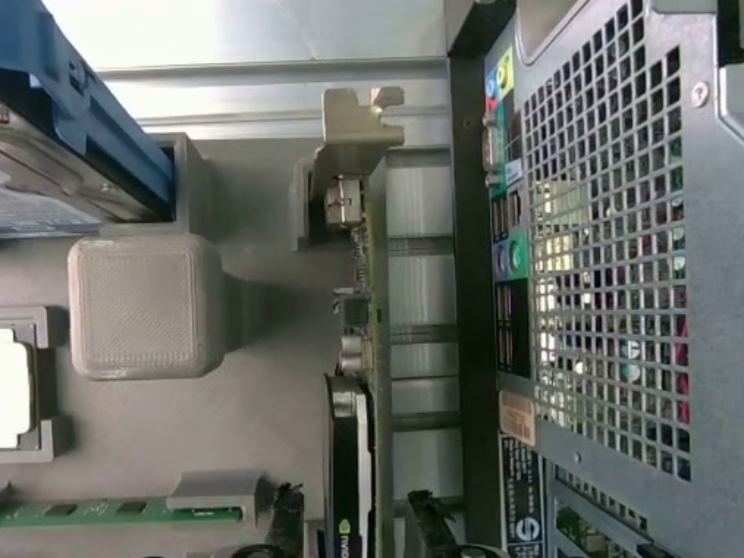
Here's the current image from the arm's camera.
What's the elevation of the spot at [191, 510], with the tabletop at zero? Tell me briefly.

The spot at [191, 510] is 2.1cm above the tabletop.

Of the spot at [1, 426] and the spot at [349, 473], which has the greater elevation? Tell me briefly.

The one that's higher is the spot at [349, 473].

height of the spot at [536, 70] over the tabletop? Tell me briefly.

Measured up from the tabletop, the spot at [536, 70] is at 7.1cm.

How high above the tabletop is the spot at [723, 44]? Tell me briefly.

The spot at [723, 44] is 15.4cm above the tabletop.

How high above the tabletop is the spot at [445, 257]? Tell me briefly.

Measured up from the tabletop, the spot at [445, 257] is at 0.0cm.

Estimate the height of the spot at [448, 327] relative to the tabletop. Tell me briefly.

Relative to the tabletop, the height of the spot at [448, 327] is 0.0cm.

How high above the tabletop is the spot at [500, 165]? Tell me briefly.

Measured up from the tabletop, the spot at [500, 165] is at 3.5cm.

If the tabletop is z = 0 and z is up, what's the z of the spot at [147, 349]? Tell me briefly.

Relative to the tabletop, the height of the spot at [147, 349] is 14.4cm.

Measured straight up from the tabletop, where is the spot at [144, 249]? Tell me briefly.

The spot at [144, 249] is 14.4cm above the tabletop.

